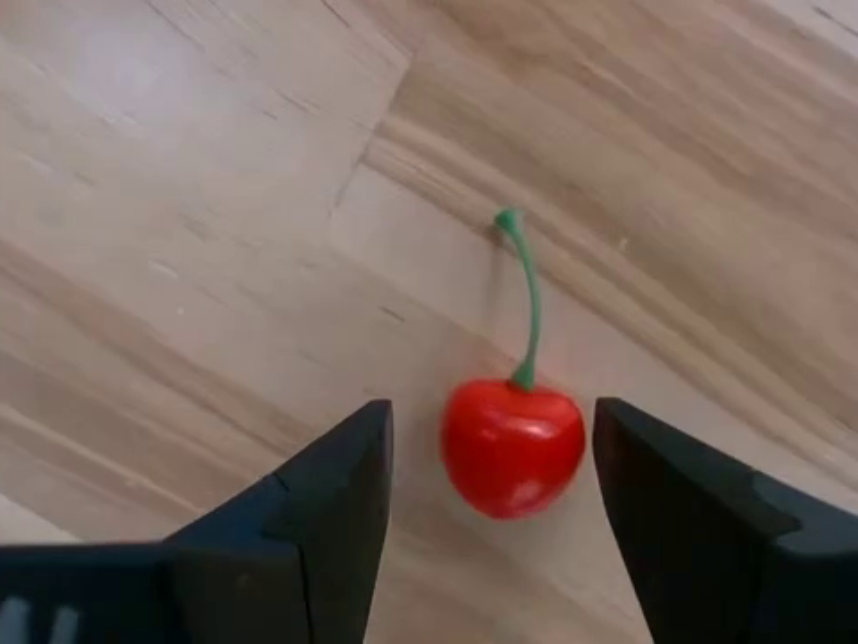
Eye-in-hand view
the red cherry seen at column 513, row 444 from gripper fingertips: 0.2 inches
